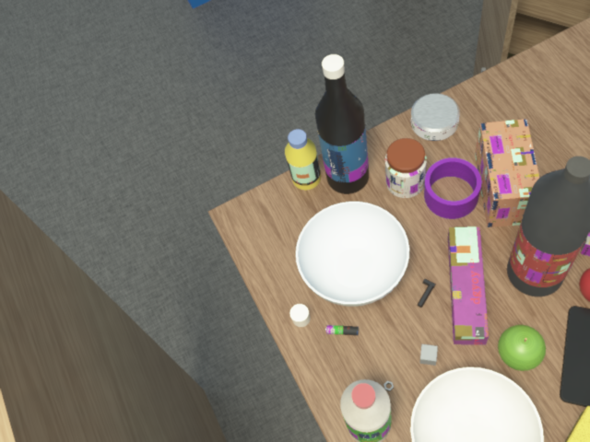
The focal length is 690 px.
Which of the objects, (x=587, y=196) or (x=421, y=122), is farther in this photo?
(x=421, y=122)

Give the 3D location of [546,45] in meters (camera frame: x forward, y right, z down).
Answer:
(1.293, 0.474, -0.331)

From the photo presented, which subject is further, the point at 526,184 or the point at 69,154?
the point at 69,154

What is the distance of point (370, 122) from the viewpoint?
2.298m

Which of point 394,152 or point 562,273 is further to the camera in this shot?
point 394,152

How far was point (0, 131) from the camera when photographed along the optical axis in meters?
2.506

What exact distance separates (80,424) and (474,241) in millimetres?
639

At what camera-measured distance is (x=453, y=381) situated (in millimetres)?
988

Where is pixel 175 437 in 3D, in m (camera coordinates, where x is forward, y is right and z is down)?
(1.258, -0.219, 0.398)

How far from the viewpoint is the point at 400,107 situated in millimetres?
2311

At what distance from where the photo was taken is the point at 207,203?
2238 millimetres

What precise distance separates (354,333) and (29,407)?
532 mm

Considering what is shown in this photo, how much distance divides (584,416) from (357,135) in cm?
51.6

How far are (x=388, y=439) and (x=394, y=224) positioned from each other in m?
0.329

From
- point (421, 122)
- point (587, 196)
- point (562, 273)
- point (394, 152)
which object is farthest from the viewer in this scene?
point (421, 122)

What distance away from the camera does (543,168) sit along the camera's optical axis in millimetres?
1172

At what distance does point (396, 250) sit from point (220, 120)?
1.410m

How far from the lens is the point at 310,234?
112.0cm

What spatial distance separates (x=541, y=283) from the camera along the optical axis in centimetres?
102.1

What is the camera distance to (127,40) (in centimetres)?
263.3

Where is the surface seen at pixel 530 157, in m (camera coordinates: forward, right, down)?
(1.079, 0.371, -0.101)

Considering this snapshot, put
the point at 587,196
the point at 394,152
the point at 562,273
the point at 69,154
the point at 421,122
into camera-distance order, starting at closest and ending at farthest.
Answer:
the point at 587,196 → the point at 562,273 → the point at 394,152 → the point at 421,122 → the point at 69,154

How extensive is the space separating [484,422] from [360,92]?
1.557 meters
